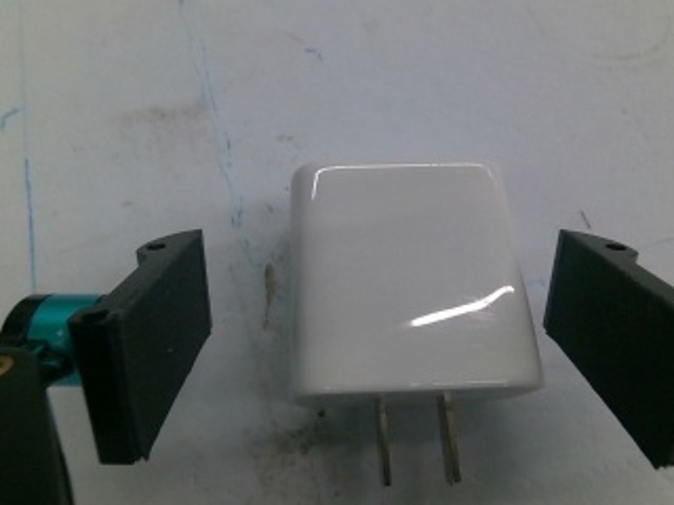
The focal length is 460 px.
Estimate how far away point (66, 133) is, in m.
0.135
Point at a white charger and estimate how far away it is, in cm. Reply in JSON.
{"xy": [413, 320], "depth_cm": 8.6}
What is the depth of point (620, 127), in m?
0.141
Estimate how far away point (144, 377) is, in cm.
6.9
